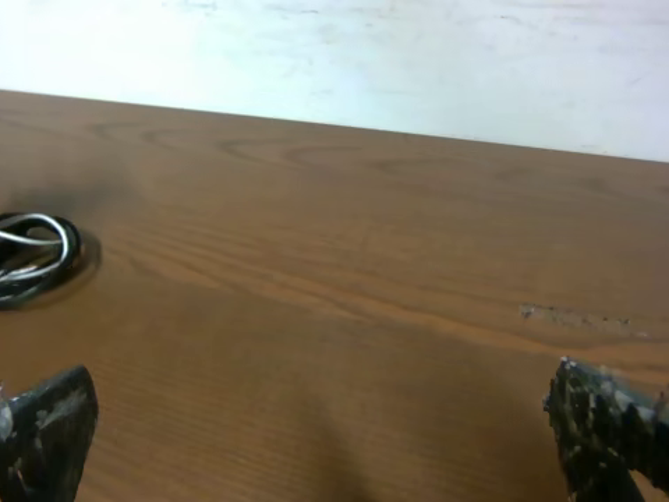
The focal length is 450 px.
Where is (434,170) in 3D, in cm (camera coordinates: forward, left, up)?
(49.9, -10.8, 8.8)

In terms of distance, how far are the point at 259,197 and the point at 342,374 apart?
9.01 inches

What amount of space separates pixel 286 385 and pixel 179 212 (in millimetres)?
229

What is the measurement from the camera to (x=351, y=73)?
55.8 centimetres

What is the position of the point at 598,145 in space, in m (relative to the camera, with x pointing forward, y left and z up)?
(0.525, -0.300, 0.120)

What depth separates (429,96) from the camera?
1.794 feet

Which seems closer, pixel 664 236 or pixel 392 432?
pixel 392 432

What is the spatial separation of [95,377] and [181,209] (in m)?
0.198

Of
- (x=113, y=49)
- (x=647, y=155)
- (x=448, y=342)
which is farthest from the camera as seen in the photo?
(x=113, y=49)

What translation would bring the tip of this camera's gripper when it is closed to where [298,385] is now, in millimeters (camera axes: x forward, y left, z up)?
(178, 17, -47)

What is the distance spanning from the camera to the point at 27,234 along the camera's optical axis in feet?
1.196

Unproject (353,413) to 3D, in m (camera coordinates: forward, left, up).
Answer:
(0.259, -0.011, -0.093)

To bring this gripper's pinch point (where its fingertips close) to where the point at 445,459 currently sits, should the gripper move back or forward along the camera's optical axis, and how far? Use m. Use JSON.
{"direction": "forward", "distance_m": 0.144}

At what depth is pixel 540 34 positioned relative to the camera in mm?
480

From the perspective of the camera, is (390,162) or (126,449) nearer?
(126,449)

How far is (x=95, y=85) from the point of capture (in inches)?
26.66

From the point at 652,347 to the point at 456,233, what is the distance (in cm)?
16.3

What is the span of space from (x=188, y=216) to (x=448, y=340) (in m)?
0.260

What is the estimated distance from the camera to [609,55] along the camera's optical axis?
0.474 m

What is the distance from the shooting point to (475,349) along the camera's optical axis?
0.978 ft

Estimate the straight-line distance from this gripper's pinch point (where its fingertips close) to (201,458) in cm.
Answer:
17.2

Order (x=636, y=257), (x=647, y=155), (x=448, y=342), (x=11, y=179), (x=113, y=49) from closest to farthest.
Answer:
(x=448, y=342)
(x=636, y=257)
(x=11, y=179)
(x=647, y=155)
(x=113, y=49)

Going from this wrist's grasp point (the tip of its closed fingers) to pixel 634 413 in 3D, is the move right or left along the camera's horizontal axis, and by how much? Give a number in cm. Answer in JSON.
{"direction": "right", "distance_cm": 5.2}

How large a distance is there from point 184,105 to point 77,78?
190 millimetres

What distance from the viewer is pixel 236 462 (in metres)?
0.234

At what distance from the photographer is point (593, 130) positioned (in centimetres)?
51.8

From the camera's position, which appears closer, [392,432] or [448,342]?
[392,432]
